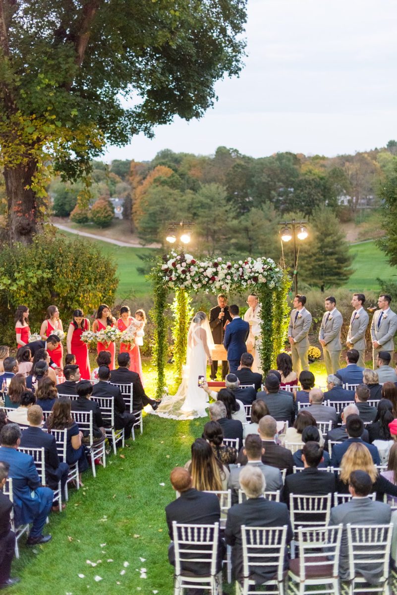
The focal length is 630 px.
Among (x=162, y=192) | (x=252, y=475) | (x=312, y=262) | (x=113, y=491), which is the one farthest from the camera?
(x=162, y=192)

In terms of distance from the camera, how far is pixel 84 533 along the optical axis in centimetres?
747

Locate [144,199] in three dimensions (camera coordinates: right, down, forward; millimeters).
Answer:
(-5553, -10206, 65750)

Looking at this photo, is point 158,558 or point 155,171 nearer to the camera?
point 158,558

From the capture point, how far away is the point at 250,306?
1448 centimetres

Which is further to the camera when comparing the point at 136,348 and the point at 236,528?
the point at 136,348

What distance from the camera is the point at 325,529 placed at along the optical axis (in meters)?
5.46

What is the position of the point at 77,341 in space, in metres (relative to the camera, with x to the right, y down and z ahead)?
(-2.51, 0.92, 13.08)

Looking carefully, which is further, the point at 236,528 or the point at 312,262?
the point at 312,262

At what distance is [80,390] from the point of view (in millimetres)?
8922

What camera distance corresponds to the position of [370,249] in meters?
68.9

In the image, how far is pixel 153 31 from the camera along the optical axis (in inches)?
763

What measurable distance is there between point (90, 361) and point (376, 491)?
1283cm

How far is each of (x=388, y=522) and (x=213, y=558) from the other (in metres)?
1.59

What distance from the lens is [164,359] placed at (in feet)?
44.4

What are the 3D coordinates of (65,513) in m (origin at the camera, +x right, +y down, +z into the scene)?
(-1.68, 2.73, 8.02)

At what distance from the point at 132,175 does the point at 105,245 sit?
11833 millimetres

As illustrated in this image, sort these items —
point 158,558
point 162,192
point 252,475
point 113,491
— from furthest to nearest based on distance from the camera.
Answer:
point 162,192 → point 113,491 → point 158,558 → point 252,475

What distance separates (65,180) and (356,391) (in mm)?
15950

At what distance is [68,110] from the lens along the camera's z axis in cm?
1736

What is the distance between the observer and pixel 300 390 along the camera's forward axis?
926 cm

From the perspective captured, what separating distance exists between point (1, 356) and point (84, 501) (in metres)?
2.93

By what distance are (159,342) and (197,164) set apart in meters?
63.8
